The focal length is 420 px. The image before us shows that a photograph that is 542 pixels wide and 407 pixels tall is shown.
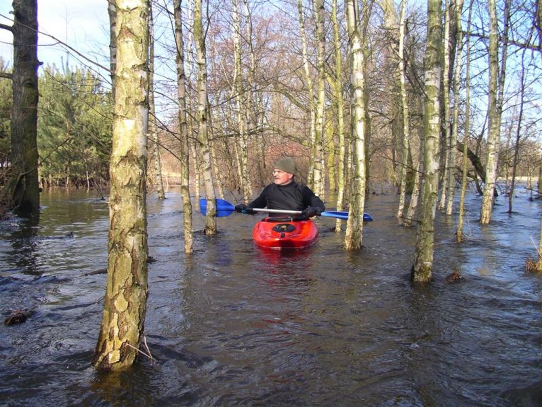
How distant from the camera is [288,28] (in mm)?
19016

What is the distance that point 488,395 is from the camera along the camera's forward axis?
122 inches

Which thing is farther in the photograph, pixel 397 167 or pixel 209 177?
pixel 397 167

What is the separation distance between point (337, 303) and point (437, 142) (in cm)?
232

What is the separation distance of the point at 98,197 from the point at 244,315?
20.6 metres

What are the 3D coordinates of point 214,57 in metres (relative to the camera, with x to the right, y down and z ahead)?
(-2.96, -7.61, 22.23)

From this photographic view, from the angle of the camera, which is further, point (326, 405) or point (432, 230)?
point (432, 230)

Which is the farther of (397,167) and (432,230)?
(397,167)

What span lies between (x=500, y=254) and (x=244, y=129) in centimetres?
1366

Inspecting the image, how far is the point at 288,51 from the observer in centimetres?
1778

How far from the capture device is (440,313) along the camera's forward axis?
4.70 m

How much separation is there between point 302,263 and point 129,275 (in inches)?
181

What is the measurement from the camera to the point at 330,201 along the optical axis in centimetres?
2045

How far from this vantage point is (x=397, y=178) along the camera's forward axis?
96.3 ft

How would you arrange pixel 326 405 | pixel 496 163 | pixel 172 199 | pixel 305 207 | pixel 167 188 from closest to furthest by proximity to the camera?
1. pixel 326 405
2. pixel 305 207
3. pixel 496 163
4. pixel 172 199
5. pixel 167 188

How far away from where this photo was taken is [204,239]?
9.63m

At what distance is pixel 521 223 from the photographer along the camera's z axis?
1196 centimetres

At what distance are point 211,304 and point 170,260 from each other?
2.61 m

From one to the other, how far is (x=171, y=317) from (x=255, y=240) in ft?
12.8

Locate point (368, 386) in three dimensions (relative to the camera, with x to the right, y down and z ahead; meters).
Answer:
(0.74, 1.38, 3.21)

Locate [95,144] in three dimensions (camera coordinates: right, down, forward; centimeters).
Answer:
(-1065, -355, 2573)

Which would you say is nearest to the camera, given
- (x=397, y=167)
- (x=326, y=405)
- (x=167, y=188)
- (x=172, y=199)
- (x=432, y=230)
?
(x=326, y=405)

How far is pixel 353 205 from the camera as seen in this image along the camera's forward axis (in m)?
7.77
